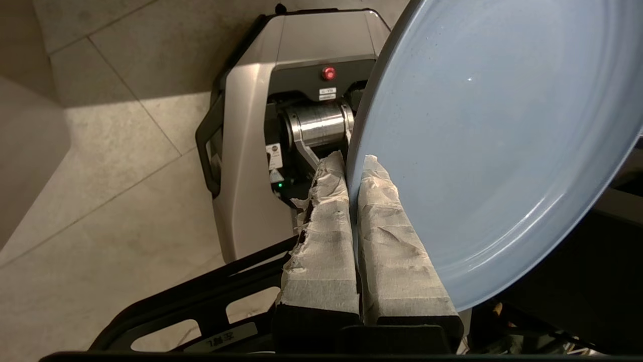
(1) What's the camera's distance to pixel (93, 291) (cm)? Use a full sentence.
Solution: From the viewpoint of this photo, pixel (93, 291) is 90.4 cm away.
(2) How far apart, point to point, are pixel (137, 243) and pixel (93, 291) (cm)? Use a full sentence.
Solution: The direct distance between pixel (137, 243) and pixel (93, 291) works out to 18.5 cm.
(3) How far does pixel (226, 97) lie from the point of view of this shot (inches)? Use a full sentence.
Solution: In this image, the depth of pixel (226, 97) is roughly 25.4 in.
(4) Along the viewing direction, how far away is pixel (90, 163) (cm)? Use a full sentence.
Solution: In this image, the depth of pixel (90, 163) is roughly 78.1 cm.
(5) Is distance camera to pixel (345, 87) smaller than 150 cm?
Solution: Yes.
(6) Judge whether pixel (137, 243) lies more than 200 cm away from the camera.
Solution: No.
